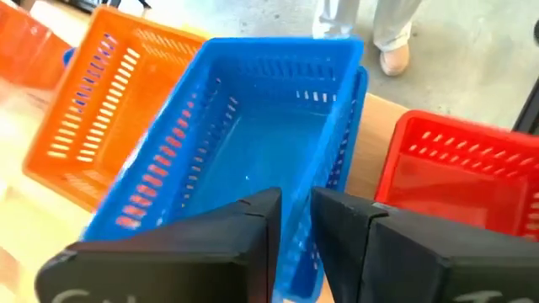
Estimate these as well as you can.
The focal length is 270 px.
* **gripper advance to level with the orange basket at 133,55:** 19 centimeters
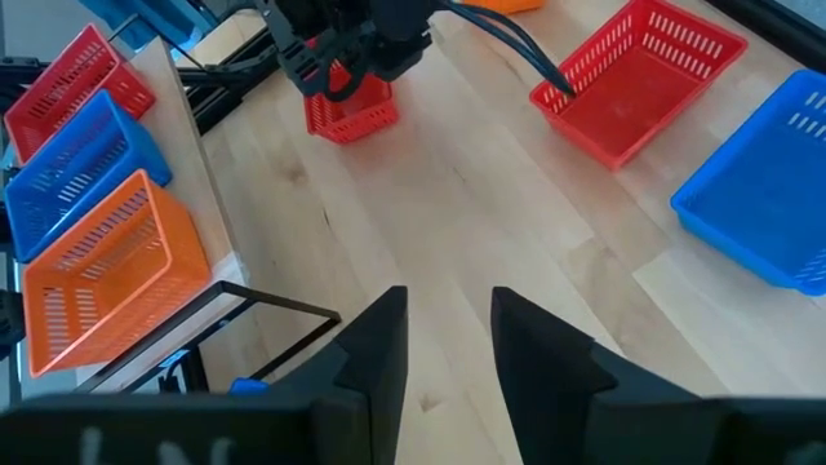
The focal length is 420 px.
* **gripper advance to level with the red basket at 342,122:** 42 centimeters
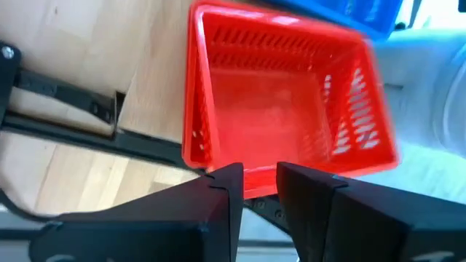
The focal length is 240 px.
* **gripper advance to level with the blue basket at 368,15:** 16 centimeters
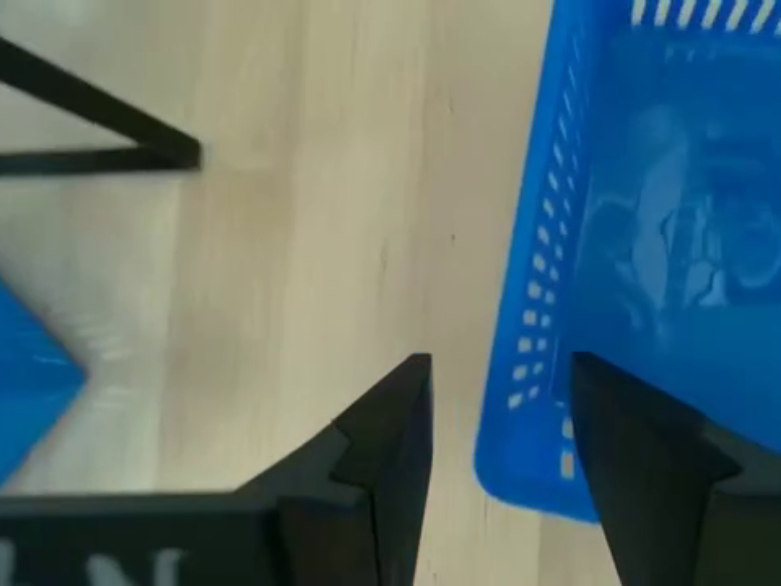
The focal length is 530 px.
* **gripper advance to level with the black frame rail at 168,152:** 9 centimeters
